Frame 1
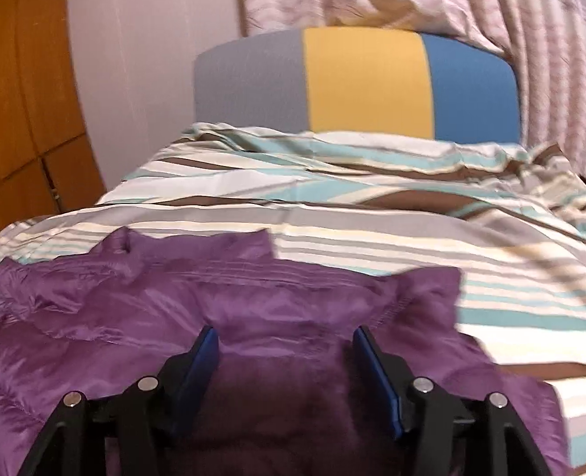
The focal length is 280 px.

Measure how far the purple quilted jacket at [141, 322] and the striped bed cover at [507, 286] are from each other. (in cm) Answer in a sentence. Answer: In the real scene, the purple quilted jacket at [141, 322] and the striped bed cover at [507, 286] are separated by 28.0 centimetres, point to point.
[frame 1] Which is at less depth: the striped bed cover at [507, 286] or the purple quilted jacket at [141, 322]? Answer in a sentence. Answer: Between the striped bed cover at [507, 286] and the purple quilted jacket at [141, 322], the lens is nearest to the purple quilted jacket.
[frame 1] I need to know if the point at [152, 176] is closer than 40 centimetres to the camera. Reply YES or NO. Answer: NO
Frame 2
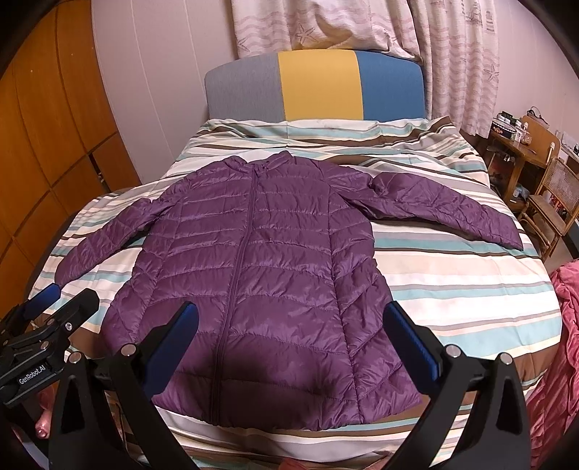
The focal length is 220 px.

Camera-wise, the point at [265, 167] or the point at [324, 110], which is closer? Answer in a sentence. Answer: Checking the point at [265, 167] against the point at [324, 110], the one with less depth is the point at [265, 167].
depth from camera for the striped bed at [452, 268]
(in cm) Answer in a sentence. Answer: The z-distance from the camera to the striped bed at [452, 268] is 31.2 centimetres.
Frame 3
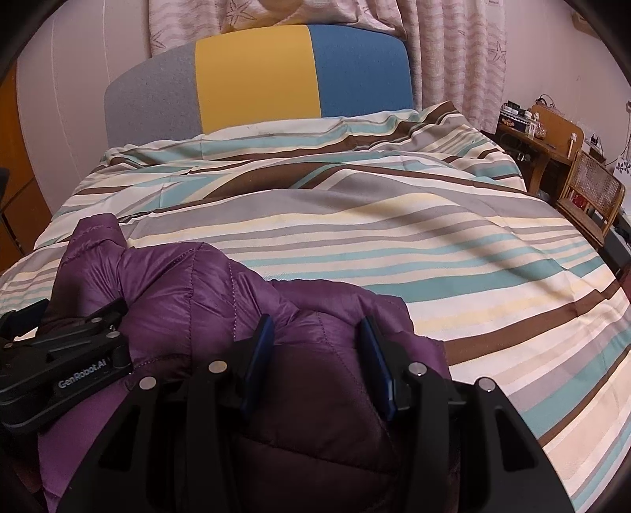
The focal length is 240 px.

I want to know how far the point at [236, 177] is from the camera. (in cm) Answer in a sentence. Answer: From the lens, the point at [236, 177] is about 28.0 centimetres away.
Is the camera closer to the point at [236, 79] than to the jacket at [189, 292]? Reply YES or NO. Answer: NO
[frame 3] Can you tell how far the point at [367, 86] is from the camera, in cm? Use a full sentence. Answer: The distance from the camera to the point at [367, 86] comes out to 65.4 centimetres.
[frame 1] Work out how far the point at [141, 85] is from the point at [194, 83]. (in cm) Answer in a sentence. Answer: From the point at [141, 85] to the point at [194, 83] it is 55.8 centimetres.
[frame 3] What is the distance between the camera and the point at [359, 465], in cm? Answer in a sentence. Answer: The camera is separated from the point at [359, 465] by 5.9 centimetres.
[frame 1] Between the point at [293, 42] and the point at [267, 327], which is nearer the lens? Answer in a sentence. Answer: Comparing how far the point at [267, 327] and the point at [293, 42] are from the camera, the nearer is the point at [267, 327].
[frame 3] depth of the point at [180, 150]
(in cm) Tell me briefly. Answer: The point at [180, 150] is at a depth of 57.0 centimetres.
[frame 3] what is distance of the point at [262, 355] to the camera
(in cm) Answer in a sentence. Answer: Relative to the camera, the point at [262, 355] sits at a depth of 9.2 centimetres.
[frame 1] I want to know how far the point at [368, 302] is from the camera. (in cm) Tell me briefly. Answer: The depth at the point at [368, 302] is 14.2 centimetres.
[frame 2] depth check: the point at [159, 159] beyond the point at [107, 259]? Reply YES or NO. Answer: YES
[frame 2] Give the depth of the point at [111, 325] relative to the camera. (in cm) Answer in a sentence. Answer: Along the camera's viewing axis, the point at [111, 325] is 25.0 centimetres out.
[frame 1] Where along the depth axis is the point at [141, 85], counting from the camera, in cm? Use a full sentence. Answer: The distance from the camera to the point at [141, 85] comes out to 106.2 centimetres.
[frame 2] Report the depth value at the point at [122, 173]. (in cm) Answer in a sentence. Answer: The photo places the point at [122, 173] at a depth of 135.2 centimetres.
